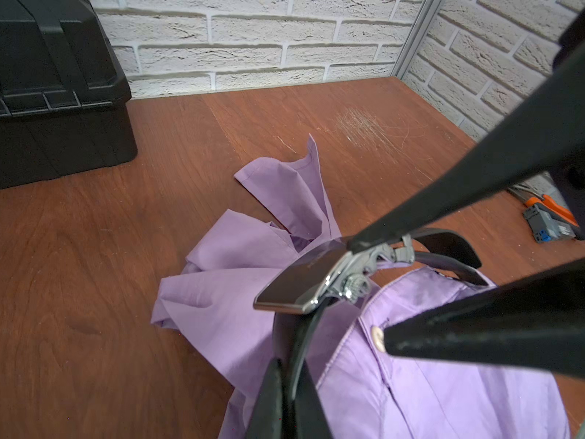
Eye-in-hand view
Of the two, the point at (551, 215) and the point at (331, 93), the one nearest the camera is the point at (551, 215).
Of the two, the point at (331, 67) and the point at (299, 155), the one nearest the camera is the point at (299, 155).
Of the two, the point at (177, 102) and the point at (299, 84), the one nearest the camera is the point at (177, 102).
